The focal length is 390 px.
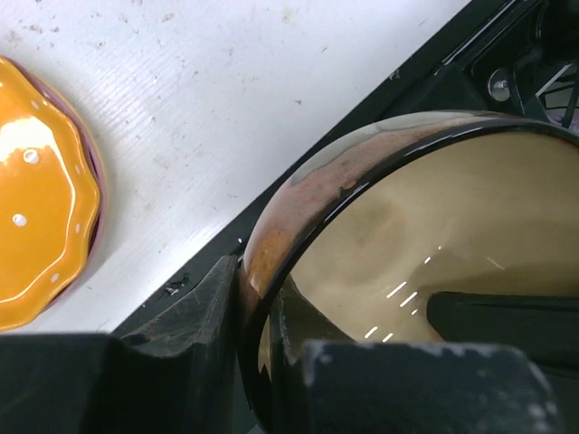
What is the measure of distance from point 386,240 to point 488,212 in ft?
0.13

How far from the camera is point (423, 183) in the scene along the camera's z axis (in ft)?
0.50

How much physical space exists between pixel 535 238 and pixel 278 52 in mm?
254

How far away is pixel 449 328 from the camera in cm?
16.8

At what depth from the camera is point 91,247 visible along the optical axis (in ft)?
0.89

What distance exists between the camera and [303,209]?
98mm

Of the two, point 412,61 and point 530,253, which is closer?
point 530,253

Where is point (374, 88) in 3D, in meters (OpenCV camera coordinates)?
(0.077, -0.117, 0.361)

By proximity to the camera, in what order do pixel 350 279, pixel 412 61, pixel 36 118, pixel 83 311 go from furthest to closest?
1. pixel 412 61
2. pixel 83 311
3. pixel 36 118
4. pixel 350 279

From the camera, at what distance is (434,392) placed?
32 mm

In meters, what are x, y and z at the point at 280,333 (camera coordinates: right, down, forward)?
(-0.002, 0.023, 0.079)

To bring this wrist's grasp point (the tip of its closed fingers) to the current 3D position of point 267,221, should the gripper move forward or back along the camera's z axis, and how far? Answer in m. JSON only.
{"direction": "back", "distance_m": 0.039}

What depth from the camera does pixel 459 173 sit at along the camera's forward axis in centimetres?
14.5

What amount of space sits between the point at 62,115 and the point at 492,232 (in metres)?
0.25

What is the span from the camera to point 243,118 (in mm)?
334

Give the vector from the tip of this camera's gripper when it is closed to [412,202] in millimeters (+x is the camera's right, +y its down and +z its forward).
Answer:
(62, -24, 10)

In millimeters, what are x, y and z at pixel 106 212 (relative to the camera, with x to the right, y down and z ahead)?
(-149, -3, 309)

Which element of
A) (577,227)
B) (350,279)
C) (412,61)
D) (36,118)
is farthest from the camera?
(412,61)

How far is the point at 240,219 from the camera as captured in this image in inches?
13.85

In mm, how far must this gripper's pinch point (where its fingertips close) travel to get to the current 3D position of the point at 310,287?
27

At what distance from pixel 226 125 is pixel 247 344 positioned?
0.852ft

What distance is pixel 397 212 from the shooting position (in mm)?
161

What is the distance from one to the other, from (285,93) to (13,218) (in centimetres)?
23.0

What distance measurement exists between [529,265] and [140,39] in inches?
11.80

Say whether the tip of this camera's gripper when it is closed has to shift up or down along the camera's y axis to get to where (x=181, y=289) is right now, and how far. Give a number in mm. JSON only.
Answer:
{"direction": "down", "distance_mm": 47}

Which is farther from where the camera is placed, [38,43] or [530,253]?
[38,43]
